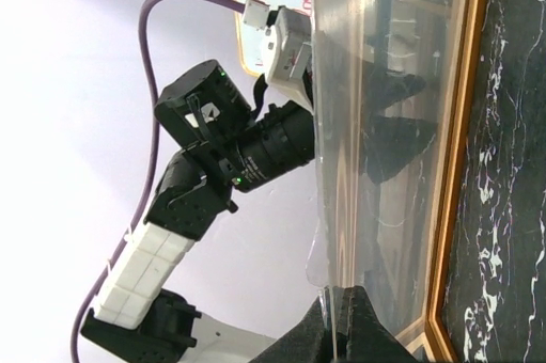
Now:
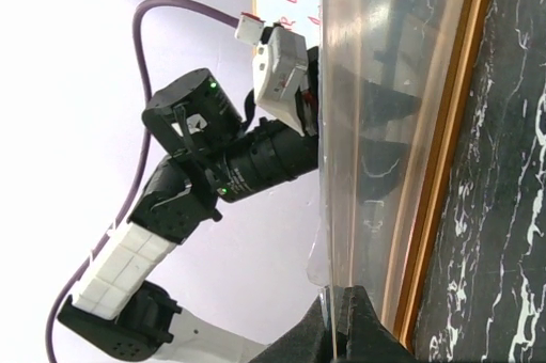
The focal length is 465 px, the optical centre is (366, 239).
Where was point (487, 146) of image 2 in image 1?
[509, 107]
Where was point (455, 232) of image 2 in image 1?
[480, 199]
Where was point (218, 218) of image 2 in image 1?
[234, 209]
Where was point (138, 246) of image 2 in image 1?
[156, 247]
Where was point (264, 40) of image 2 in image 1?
[270, 22]
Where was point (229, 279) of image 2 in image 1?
[239, 283]
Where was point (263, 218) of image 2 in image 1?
[266, 218]
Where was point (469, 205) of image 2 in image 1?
[494, 170]
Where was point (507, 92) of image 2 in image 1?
[525, 48]
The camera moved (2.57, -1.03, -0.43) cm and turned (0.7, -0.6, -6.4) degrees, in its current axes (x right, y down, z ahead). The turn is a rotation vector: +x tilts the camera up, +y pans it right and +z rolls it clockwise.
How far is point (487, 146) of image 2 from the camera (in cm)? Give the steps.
In image 1: (509, 107)
Lens distortion: small
With the camera's turn undone = (509, 107) rotated by (-0.7, 0.6, 6.4) degrees = (527, 130)
Shift in x = 527 - 487 = 40 px
Pixels from centre = 527 - 366 = 161 px
Depth = (focal length * move right - pixels from centre * move ahead) / shift = (465 * 2.57 - 161 * (-0.43)) / 40 = (1195.05 - (-69.23)) / 40 = 1264.28 / 40 = 31.6 cm
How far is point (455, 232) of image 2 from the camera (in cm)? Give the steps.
In image 1: (480, 199)
Lens distortion: small
With the camera's turn undone = (480, 199) rotated by (-0.7, 0.6, 6.4) degrees = (489, 218)
Shift in x = 489 - 455 = 34 px
Pixels from centre = 489 - 366 = 123 px
Depth = (focal length * move right - pixels from centre * move ahead) / shift = (465 * 2.57 - 123 * (-0.43)) / 34 = (1195.05 - (-52.89)) / 34 = 1247.94 / 34 = 36.7 cm
